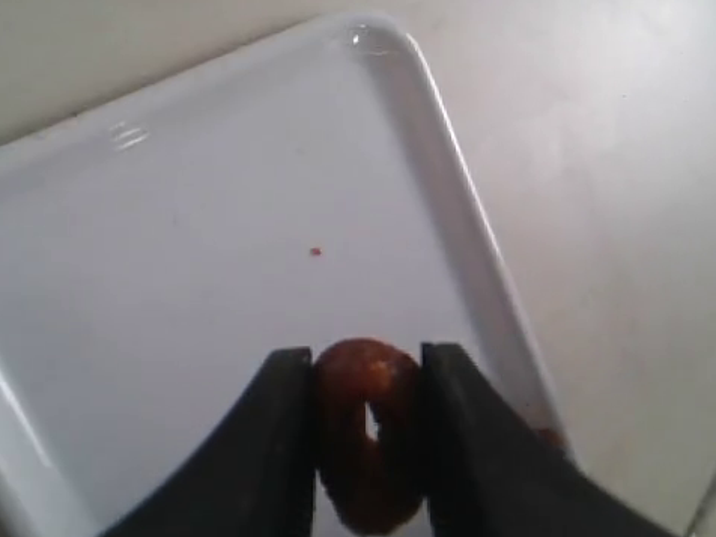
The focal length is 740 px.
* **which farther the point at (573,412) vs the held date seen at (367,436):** the point at (573,412)
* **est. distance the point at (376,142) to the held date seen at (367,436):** 18.2 cm
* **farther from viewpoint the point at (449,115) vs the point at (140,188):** the point at (449,115)
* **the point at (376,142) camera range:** 27.8 cm
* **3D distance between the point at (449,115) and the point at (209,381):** 14.4 cm
